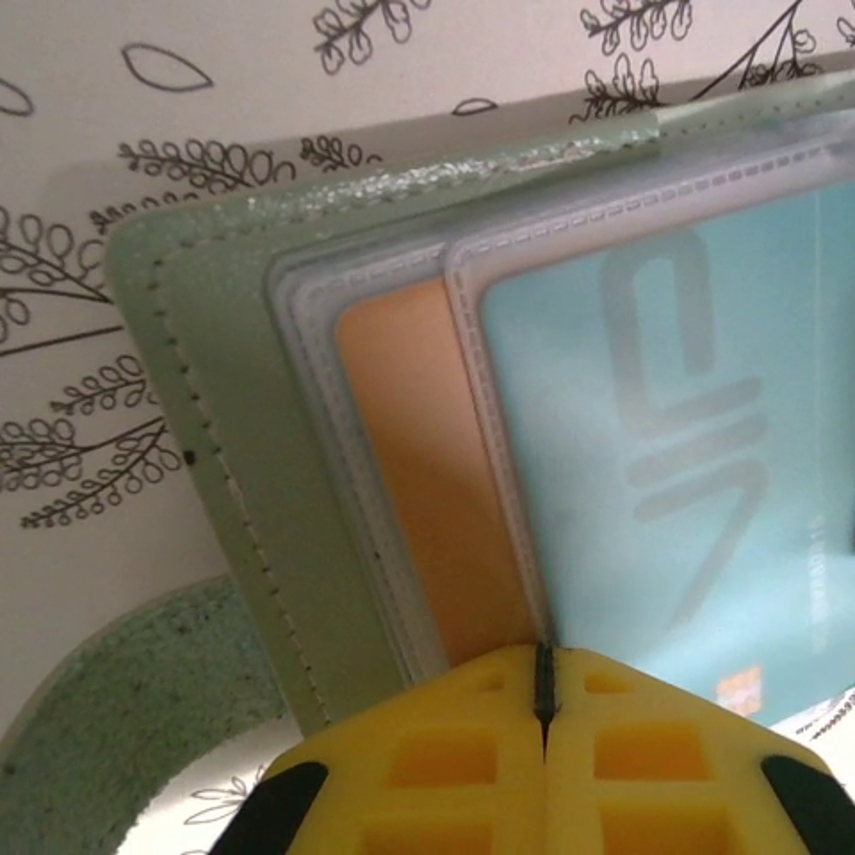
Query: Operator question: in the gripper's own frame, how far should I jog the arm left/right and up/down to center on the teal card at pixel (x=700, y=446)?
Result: 0.8 inches to the right; 1.2 inches up
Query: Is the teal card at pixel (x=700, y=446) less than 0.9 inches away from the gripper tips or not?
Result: No
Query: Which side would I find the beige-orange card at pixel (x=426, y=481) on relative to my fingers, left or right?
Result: Left
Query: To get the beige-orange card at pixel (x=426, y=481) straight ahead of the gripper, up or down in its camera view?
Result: Up
